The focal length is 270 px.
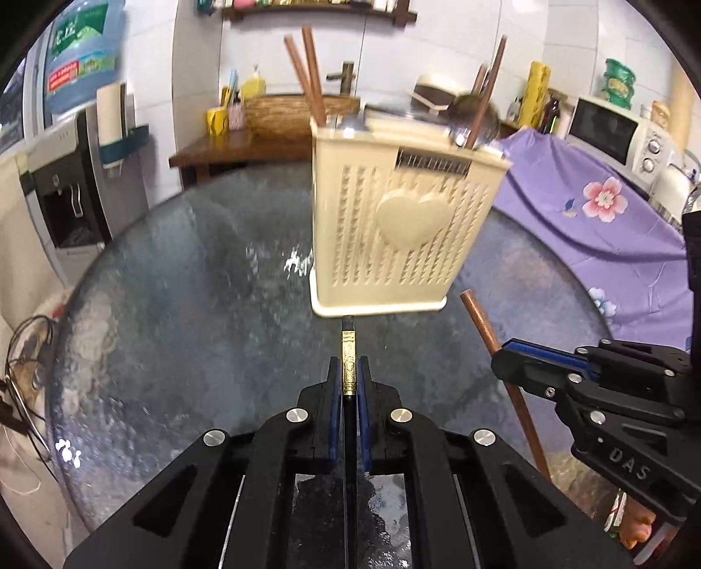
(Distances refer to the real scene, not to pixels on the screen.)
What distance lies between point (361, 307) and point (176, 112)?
87.2cm

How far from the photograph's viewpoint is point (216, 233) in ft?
1.053

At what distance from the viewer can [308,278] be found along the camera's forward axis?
27.5cm

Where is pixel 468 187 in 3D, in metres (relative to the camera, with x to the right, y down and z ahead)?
(0.082, -0.074, 0.164)

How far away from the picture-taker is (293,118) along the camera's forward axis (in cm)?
61.7

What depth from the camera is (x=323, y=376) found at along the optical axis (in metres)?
0.198

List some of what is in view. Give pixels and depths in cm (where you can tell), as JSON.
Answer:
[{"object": "microwave", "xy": [614, 131]}, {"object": "round glass table", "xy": [175, 307]}, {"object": "gold band", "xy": [348, 350]}, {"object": "water dispenser", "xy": [70, 175]}, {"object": "purple flowered cloth", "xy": [605, 219]}, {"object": "wicker basket", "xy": [285, 114], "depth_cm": 60.6}]

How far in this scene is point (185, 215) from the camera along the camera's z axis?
0.351 meters

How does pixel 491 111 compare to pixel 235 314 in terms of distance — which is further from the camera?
pixel 235 314

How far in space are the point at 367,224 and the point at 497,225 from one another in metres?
0.382

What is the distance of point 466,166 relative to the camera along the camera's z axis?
0.151 metres

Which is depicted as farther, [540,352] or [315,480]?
[315,480]

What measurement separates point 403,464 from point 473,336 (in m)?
0.206

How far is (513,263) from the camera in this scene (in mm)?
351

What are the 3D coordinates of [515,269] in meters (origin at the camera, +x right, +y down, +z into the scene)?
(0.244, -0.037, 0.342)

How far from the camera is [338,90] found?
34.01 inches

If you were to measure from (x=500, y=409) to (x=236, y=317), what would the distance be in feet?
0.807

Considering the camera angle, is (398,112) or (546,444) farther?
(398,112)
